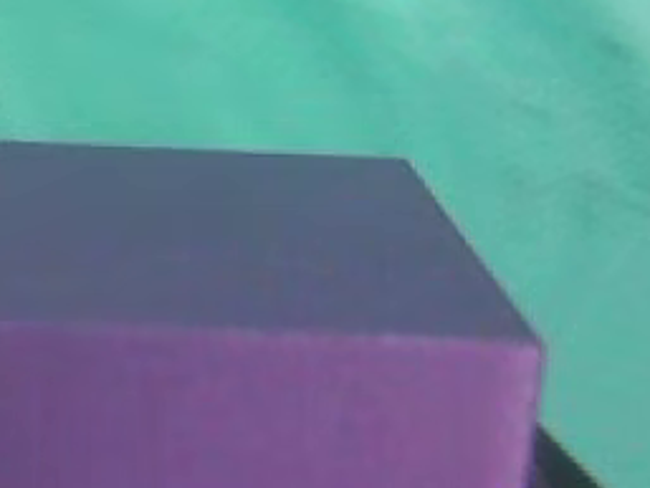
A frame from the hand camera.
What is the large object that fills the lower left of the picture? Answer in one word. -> Block
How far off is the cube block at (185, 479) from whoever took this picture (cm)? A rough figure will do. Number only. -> 10
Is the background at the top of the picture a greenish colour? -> Yes, it is
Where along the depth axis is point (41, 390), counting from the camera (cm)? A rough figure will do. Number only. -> 10
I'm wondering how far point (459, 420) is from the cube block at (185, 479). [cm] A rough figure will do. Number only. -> 2
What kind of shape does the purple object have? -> It is box-shaped, with flat faces and straight edges.
